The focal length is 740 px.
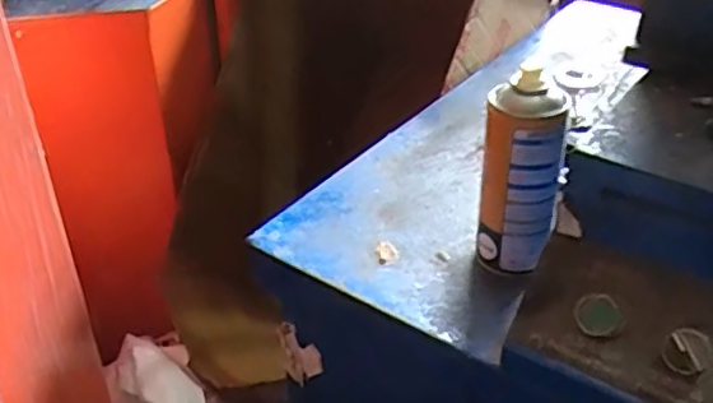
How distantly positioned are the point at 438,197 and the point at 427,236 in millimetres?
67

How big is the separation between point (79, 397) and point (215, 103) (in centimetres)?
46.1

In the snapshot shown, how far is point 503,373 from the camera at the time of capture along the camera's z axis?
1.828 feet

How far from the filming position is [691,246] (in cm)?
48.9

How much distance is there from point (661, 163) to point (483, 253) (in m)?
0.197

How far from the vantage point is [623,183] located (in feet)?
1.635

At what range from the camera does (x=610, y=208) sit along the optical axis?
0.508 meters

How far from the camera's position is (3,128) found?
64.0cm

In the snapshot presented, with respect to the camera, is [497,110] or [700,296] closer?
[700,296]

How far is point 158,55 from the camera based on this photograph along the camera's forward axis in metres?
1.006

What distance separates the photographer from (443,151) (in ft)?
2.742

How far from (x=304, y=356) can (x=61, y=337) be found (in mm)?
348

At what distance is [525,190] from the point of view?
605mm

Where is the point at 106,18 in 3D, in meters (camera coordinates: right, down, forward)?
(-0.311, -0.227, 0.918)

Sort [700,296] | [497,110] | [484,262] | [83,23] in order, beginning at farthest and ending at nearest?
[83,23] → [484,262] → [497,110] → [700,296]

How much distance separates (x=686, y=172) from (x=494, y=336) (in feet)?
0.624

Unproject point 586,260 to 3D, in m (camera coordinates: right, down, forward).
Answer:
(0.164, 0.042, 0.528)

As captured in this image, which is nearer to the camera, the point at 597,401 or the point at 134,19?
the point at 597,401

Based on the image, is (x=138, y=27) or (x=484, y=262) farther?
(x=138, y=27)

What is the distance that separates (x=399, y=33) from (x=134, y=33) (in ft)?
2.316

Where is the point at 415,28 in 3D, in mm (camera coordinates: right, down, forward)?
(124, -362, 1551)

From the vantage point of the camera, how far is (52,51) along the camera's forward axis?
0.948 metres

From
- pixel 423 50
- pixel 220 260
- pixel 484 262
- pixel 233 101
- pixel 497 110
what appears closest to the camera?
pixel 497 110
